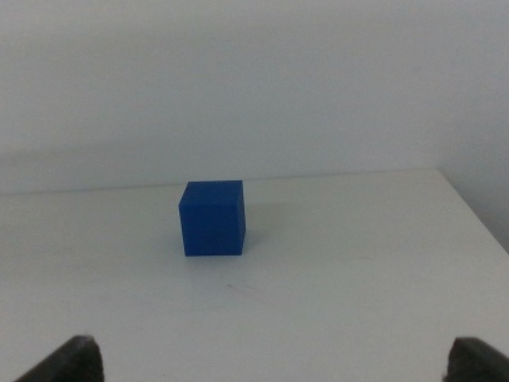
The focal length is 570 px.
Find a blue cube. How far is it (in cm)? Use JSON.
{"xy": [211, 204], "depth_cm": 46.6}
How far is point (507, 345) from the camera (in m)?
0.360
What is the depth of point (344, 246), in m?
0.498
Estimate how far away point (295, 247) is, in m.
0.503
